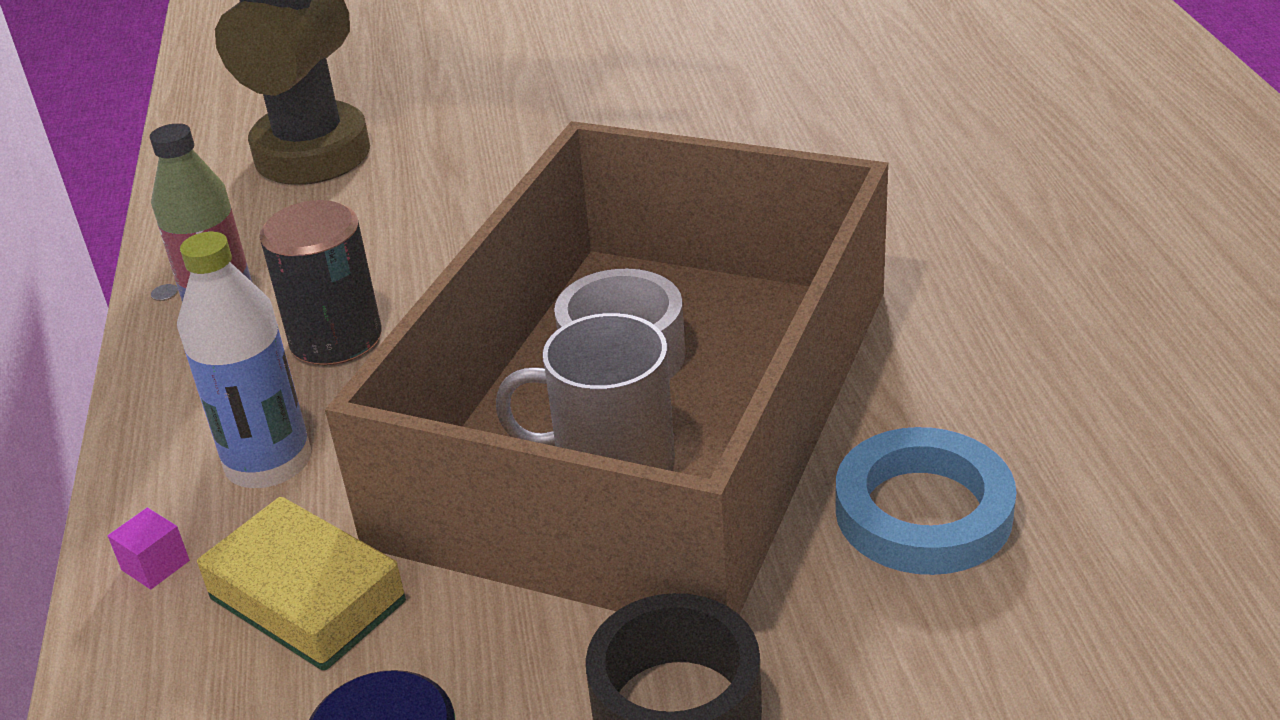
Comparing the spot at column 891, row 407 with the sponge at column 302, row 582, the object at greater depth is the spot at column 891, row 407.
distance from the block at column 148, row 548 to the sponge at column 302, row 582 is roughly 118 mm
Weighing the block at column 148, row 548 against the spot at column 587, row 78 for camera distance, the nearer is the block at column 148, row 548.
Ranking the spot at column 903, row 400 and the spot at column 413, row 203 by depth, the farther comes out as the spot at column 413, row 203.
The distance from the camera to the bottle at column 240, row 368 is 980 mm.
